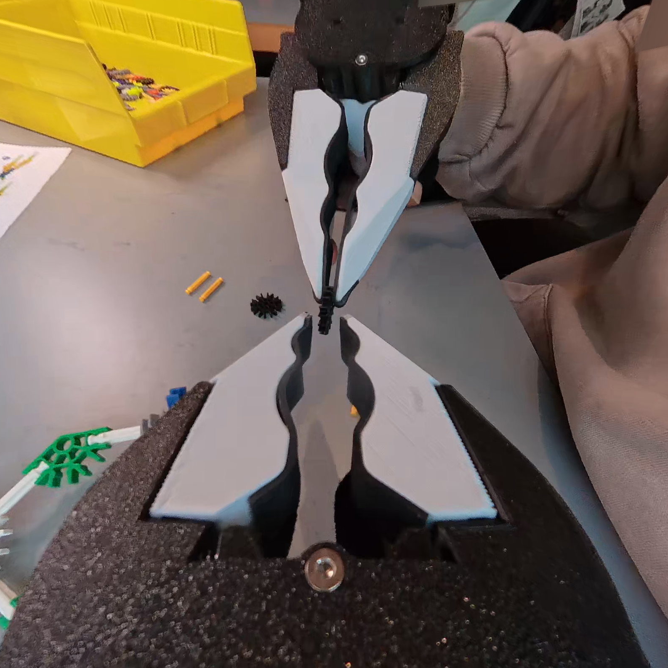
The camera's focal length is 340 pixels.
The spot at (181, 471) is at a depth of 6.9 cm.
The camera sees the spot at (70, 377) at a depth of 20.4 cm.
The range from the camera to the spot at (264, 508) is 6.5 cm.
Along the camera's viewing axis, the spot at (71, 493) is 16.2 cm out.
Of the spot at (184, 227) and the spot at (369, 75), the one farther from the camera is the spot at (184, 227).
